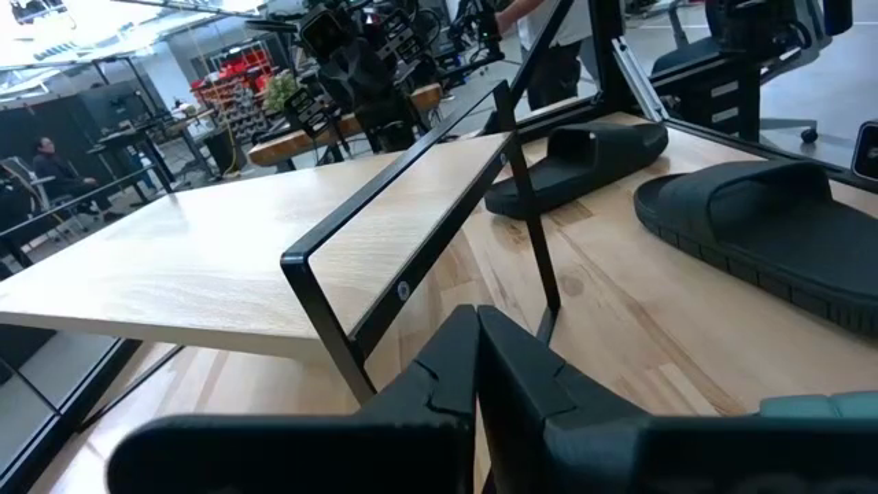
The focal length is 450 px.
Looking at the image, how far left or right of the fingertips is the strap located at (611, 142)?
Right by 17.7 cm.
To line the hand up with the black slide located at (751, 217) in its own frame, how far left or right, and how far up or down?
Right by 20.5 cm / down by 2.8 cm.
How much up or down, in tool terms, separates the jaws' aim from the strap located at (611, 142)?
Up by 0.1 cm.
